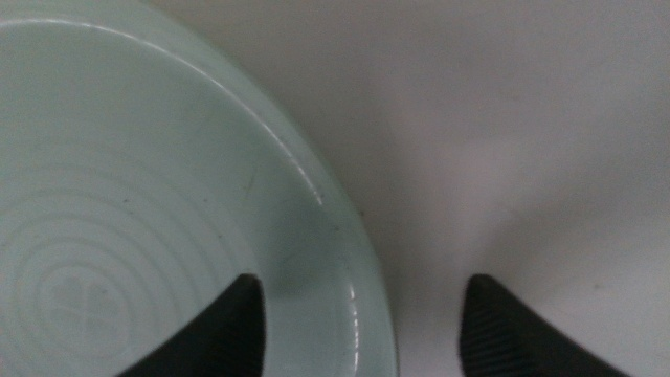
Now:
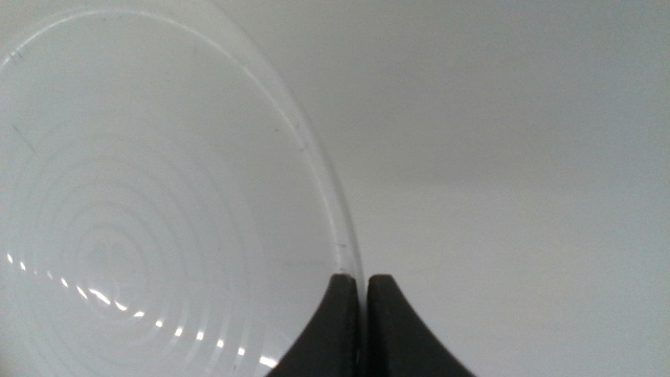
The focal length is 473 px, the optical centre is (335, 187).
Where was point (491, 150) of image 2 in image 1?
out of view
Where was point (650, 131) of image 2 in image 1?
out of view
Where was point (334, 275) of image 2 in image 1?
on the gripper
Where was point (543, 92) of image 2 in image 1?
out of view
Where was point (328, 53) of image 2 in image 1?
out of view
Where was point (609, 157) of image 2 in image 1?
out of view
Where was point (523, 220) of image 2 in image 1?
out of view
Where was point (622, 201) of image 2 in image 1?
out of view
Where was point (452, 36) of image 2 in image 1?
out of view
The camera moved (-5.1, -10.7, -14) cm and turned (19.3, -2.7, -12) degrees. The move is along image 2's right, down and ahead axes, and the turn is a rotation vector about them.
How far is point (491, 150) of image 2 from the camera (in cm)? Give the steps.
Match in image 1: out of view, so can't triangulate
Estimated depth ≈ 26.9 cm
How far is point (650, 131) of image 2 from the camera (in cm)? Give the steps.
Match in image 1: out of view, so can't triangulate
Estimated depth ≈ 24.8 cm
